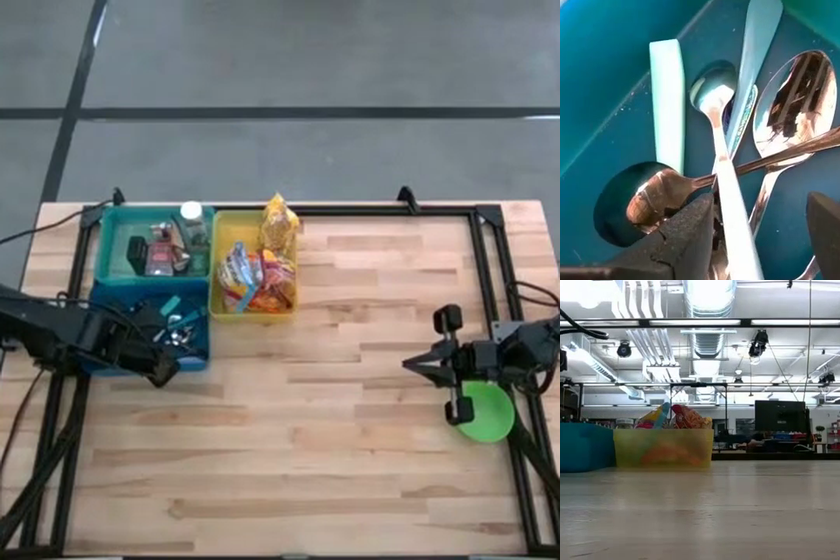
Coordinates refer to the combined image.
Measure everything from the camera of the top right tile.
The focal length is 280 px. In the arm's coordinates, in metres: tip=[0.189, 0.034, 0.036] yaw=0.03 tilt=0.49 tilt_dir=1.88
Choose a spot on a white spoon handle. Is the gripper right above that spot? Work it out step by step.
White spoon handle: pixel (737, 230)
Going straight down, the gripper lands at: (766, 199)
Gap right in the picture ~ -0.013 m
Gap up in the picture ~ -0.014 m
Picture right, in the arm's axes = (cos(yaw), sin(yaw)) = (cos(0.03), sin(0.03)) = (1.000, 0.030)
Picture up, in the arm's axes = (-sin(yaw), cos(yaw)) = (-0.030, 1.000)
Move = gap right * picture right + gap up * picture up = -0.013 * (1.000, 0.030) + (-0.014) * (-0.030, 1.000) = (-0.013, -0.014) m
Target = tip + move = (0.189, 0.034) + (-0.013, -0.014) = (0.176, 0.020) m
Length of the move = sqrt((-0.013)**2 + (-0.014)**2) = 0.019 m
Lined up (within 0.02 m)? 0.019 < 0.02, so yes
